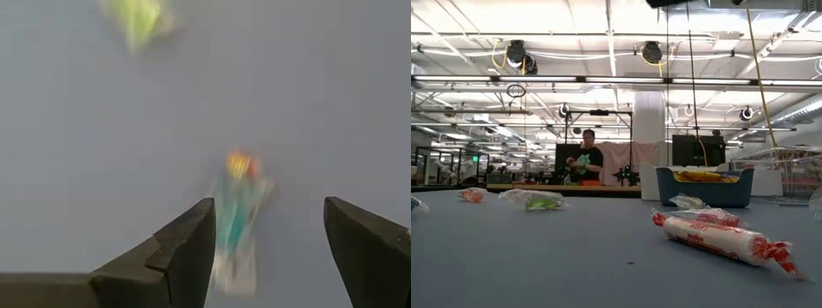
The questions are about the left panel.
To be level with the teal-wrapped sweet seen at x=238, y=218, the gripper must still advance 28 millimetres.
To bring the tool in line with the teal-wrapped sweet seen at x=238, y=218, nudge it left.
